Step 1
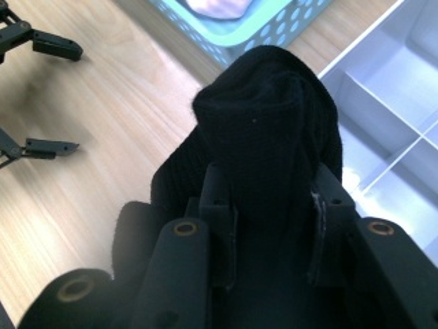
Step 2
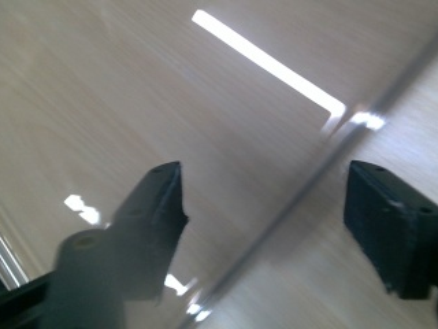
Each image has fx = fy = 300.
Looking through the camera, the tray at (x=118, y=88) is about 148 millimeters away.
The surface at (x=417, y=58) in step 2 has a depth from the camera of 101 millimeters.
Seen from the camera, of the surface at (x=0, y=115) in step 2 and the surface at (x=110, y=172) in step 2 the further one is the surface at (x=0, y=115) in step 2.
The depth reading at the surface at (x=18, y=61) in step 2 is 176 millimeters.
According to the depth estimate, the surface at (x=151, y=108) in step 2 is 140 millimeters from the camera.
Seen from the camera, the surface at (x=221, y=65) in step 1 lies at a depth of 261 millimeters.
